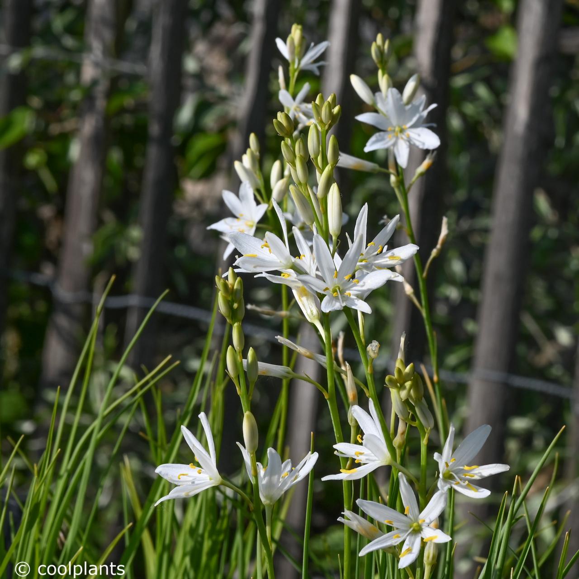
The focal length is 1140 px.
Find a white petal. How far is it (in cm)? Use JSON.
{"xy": [384, 514], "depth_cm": 42.4}
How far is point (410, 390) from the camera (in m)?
0.425
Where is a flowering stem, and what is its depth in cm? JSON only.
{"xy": [424, 296], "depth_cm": 50.6}
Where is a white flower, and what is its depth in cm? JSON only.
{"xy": [343, 278], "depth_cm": 43.7}
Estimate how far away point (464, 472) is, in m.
0.443
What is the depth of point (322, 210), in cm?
44.9
